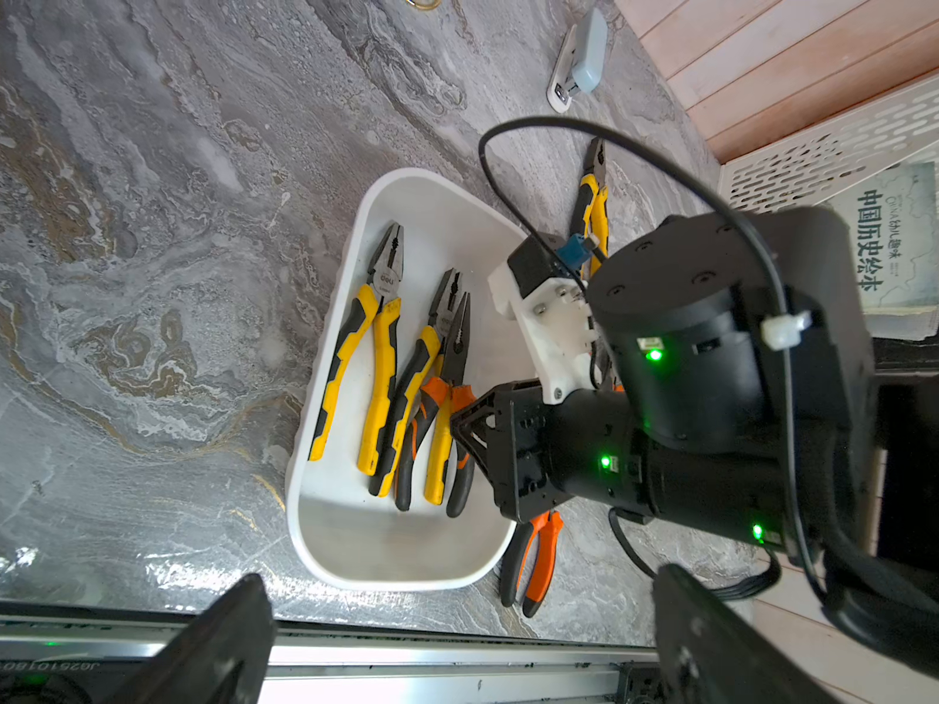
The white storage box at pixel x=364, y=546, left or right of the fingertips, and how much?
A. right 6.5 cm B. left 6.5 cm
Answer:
B
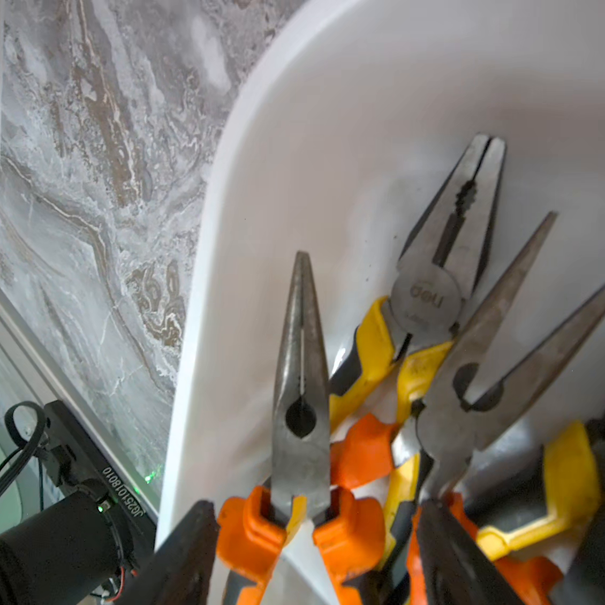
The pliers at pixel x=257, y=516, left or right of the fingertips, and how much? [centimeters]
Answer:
left 2.0 cm
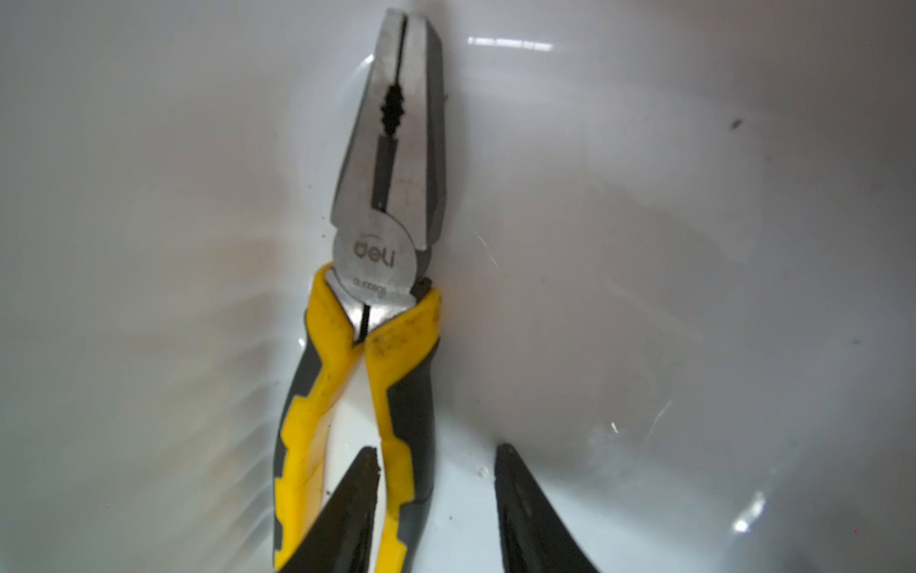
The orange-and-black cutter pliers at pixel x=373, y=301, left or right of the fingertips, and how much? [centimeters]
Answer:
left 1.6 cm
